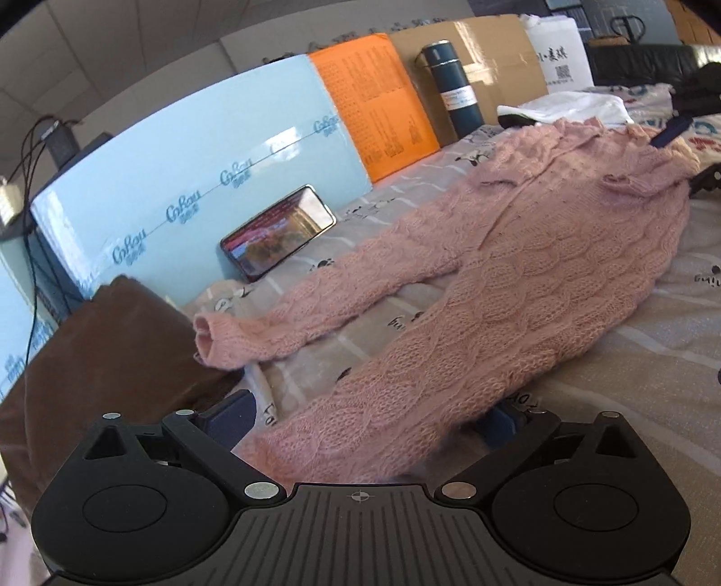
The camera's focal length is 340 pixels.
What is the distance between the camera and point x=156, y=214 (centimetres)? Digits only. -> 35.3
I want to know how far point x=609, y=385 is from the pink sweater at x=518, y=279. Answer in centimetres. Digits only. -> 8.4
Less than 20 cm between the lens and point x=614, y=148? -> No
